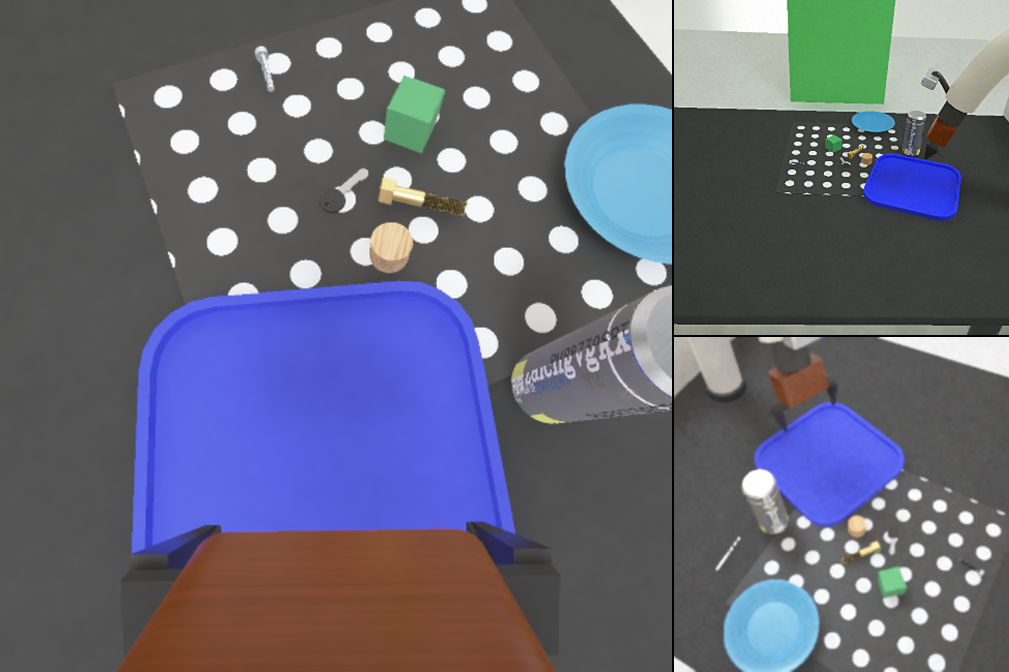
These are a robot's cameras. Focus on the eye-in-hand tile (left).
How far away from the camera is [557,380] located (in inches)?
8.80

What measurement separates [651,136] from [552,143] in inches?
3.22

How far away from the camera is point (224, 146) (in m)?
0.349

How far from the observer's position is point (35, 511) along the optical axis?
27.7 centimetres

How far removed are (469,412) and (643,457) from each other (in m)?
0.127

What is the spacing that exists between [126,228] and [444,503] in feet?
1.047

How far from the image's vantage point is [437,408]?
0.284 meters

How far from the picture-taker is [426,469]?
0.896 ft

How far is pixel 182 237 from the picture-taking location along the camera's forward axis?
1.073ft

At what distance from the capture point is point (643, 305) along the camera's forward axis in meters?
0.167

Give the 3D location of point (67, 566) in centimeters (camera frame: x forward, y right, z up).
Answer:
(26.8, -17.2, -14.9)

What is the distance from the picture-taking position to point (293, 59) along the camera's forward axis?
0.374 meters

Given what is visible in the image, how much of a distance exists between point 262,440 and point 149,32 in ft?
1.289

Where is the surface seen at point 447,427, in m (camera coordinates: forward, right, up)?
(0.280, 0.079, -0.065)

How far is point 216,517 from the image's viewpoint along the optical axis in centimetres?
26.8

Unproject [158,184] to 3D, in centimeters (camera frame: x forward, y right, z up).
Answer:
(34.1, -14.6, 12.5)
